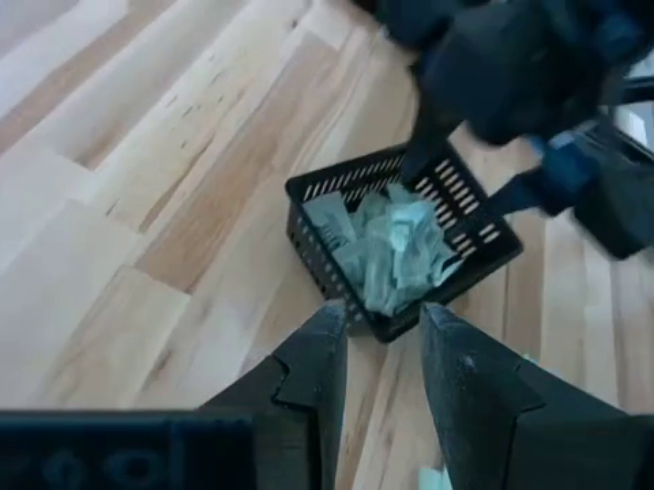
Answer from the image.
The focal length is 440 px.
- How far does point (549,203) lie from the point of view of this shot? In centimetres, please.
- about 21.8 cm
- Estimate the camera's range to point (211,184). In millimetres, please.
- about 310 mm
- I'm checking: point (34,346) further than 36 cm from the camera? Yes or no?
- no
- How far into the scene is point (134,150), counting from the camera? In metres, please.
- about 0.299 m
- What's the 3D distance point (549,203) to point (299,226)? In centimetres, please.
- about 14.5 cm
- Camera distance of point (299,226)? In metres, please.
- about 0.280 m
